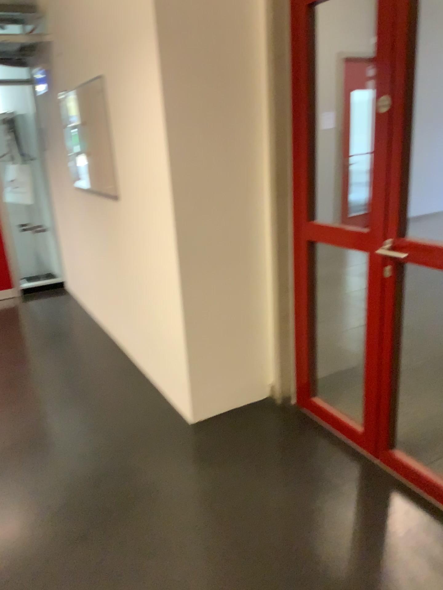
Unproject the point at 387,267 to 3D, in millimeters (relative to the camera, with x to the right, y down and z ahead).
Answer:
(682, -86, 1990)

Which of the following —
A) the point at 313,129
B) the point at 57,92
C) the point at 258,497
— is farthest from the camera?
the point at 57,92

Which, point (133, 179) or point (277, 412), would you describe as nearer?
point (133, 179)

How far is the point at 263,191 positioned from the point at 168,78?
736 mm

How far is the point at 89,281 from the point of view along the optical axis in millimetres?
3836

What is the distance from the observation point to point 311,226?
2344 millimetres

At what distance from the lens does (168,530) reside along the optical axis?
2018 mm

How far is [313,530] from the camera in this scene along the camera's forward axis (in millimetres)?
1973

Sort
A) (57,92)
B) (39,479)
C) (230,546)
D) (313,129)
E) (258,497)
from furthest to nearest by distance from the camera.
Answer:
(57,92)
(313,129)
(39,479)
(258,497)
(230,546)

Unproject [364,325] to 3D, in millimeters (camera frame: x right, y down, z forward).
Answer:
(625, 158, 2115)

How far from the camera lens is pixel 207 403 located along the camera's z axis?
2.79 meters

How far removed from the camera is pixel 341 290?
3031 millimetres

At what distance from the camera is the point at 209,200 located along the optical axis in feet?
8.13

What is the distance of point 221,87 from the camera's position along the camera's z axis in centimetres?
237

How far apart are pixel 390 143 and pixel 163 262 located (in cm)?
122

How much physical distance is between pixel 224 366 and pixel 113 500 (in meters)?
0.92

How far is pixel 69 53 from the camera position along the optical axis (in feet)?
10.5

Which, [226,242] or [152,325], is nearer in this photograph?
[226,242]

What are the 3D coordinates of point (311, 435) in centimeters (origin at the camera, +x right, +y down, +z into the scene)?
(48, 78, 260)

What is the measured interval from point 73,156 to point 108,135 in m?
0.85

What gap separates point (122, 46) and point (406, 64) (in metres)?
1.34

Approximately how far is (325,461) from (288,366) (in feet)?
1.83

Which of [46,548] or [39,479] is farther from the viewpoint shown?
[39,479]
